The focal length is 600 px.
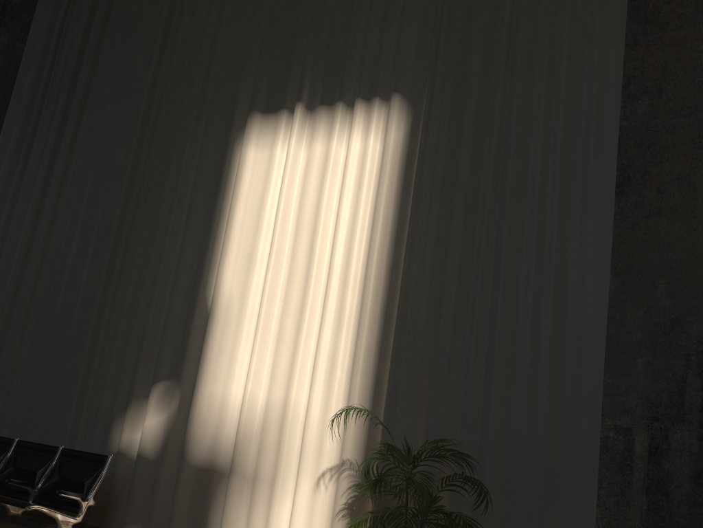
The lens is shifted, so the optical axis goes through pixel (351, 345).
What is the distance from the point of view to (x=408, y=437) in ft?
15.8

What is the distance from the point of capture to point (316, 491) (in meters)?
5.02

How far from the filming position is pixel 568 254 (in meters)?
4.59

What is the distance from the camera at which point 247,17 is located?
6.70 meters

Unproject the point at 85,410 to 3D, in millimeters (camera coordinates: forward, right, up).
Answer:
(6272, -2765, -668)

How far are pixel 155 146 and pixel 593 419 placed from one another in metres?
5.47

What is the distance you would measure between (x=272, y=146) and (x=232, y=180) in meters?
0.57

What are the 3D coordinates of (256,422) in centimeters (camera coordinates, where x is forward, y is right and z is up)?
(546, -86, -69)

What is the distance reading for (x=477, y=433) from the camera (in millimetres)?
4566

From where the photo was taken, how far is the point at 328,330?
533cm

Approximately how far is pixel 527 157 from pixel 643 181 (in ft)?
2.96

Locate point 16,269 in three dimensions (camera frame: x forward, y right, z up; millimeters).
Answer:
(7262, -4037, 920)

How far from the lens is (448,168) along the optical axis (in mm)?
5230

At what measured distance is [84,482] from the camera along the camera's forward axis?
5052mm

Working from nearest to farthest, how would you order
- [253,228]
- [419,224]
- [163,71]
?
[419,224]
[253,228]
[163,71]

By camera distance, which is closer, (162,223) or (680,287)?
(680,287)

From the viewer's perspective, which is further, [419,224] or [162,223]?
[162,223]

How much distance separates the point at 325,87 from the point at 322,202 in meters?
1.26

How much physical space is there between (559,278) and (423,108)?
2.08 m

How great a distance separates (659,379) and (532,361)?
0.88 meters

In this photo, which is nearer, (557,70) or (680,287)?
(680,287)

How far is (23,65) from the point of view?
8.29 metres

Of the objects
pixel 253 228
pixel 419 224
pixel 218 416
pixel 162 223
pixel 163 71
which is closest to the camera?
pixel 419 224
